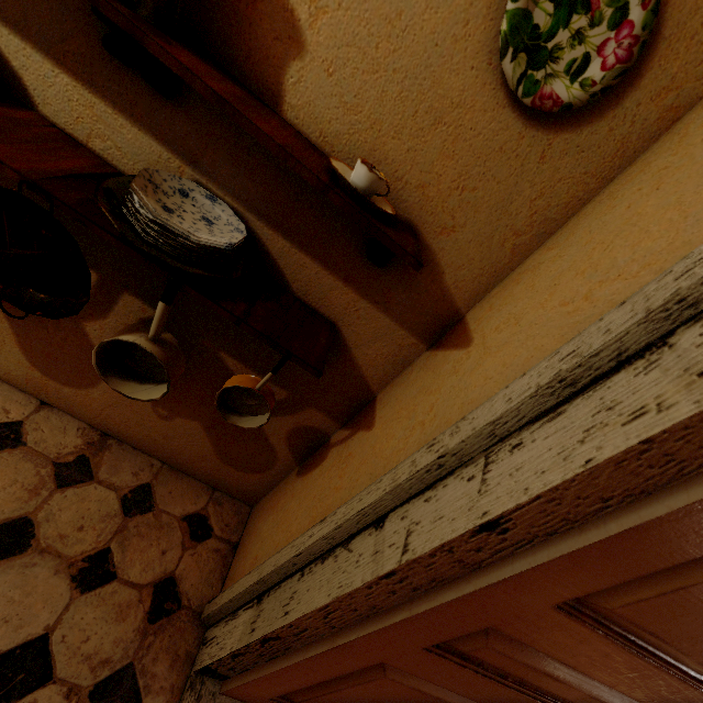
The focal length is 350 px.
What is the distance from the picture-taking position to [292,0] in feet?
2.52

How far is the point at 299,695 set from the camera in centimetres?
120

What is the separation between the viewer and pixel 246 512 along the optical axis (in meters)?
1.79

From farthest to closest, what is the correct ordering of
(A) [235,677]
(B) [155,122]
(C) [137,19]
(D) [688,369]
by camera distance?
(A) [235,677]
(B) [155,122]
(C) [137,19]
(D) [688,369]

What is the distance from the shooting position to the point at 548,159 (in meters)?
0.88

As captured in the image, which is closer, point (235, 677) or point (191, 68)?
point (191, 68)

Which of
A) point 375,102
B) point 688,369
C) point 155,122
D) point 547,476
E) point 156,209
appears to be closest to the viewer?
point 688,369

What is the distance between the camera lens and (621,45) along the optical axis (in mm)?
738

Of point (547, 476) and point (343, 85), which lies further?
point (343, 85)

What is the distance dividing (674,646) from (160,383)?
1.46 m

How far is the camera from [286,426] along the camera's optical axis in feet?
4.86

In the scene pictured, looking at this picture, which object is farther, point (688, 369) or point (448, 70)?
point (448, 70)

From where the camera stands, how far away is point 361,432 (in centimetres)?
126

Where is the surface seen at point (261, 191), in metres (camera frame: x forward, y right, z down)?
(0.99, -0.25, -0.45)

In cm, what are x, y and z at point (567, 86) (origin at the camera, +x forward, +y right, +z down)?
(78, 48, -59)

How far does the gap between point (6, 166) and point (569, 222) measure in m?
1.33

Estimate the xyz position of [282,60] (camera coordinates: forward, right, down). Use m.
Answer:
(0.83, -0.16, -0.68)

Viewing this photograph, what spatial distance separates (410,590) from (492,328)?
2.18 feet

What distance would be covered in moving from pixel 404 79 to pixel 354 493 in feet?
3.58

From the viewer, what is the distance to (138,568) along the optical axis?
4.50ft

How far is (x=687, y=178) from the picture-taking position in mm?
693

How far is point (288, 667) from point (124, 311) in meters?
1.26

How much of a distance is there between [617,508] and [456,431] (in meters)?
0.29
